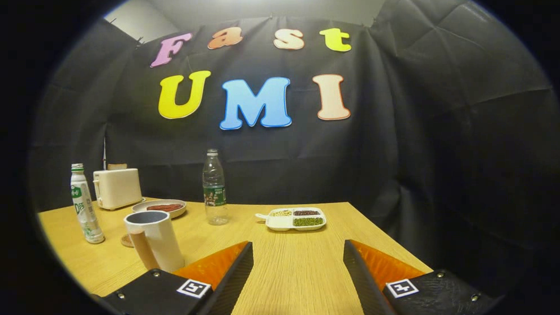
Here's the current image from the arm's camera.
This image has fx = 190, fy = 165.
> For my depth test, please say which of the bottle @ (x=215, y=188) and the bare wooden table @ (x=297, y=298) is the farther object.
The bottle
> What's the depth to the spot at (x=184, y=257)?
About 10.3 inches
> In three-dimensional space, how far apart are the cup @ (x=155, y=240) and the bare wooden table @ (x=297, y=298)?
About 8.3 inches
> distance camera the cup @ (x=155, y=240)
About 7.6 inches
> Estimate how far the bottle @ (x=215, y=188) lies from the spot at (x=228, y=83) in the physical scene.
About 27.0 inches
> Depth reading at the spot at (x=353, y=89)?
About 33.0 inches
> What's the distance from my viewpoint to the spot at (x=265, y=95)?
About 34.5 inches
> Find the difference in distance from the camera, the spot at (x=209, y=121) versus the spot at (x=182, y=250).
About 23.2 inches
